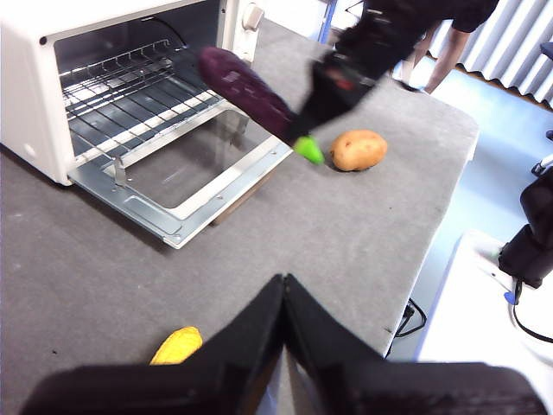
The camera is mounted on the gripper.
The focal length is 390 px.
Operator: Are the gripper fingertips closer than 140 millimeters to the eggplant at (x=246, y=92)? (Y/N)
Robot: N
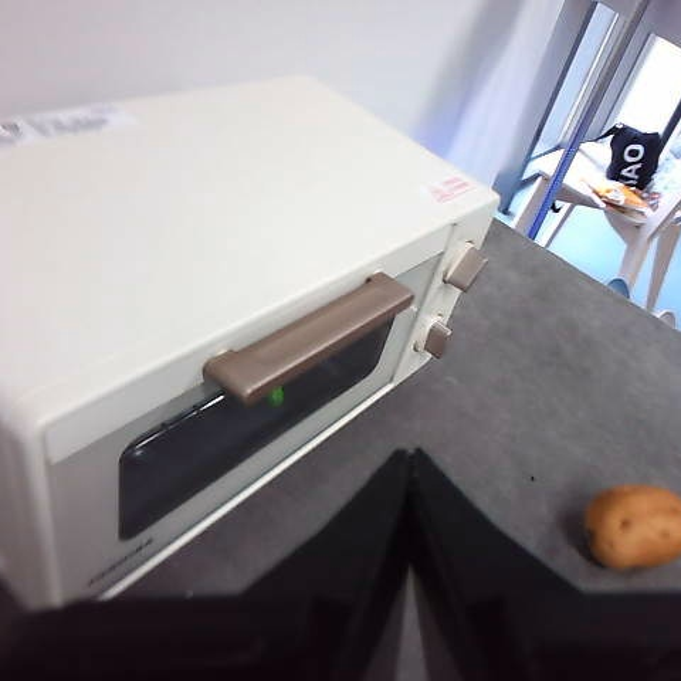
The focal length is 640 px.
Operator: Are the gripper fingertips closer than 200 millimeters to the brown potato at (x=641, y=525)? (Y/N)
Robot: N
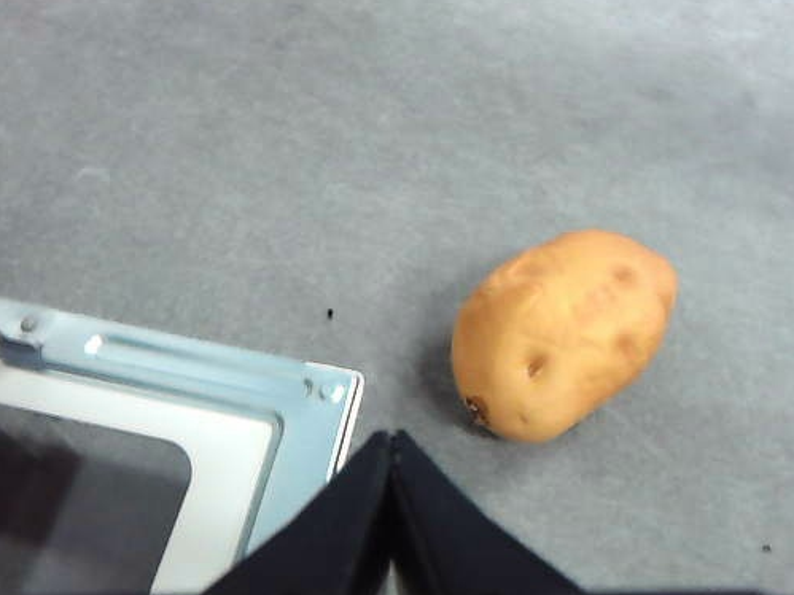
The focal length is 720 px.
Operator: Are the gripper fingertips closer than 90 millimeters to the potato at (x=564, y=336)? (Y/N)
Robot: N
